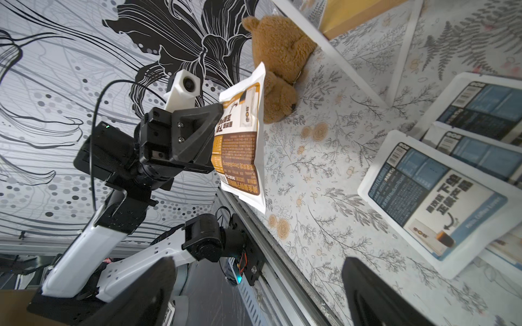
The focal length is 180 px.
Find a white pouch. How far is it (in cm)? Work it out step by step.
Location: (448, 206)
Edges: (416, 249), (463, 162)
Span in the image = sqrt((463 - 416)^2 + (249 - 162)^2) = 99 px
Physical span ≈ 9.7 cm
Depth = focal length * physical span / span in the image = 180 * 9.7 / 99 = 17.6 cm
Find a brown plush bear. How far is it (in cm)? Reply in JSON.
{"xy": [283, 46], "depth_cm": 43.2}
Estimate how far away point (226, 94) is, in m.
0.213
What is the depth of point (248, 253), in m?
0.446
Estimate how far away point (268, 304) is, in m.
0.359
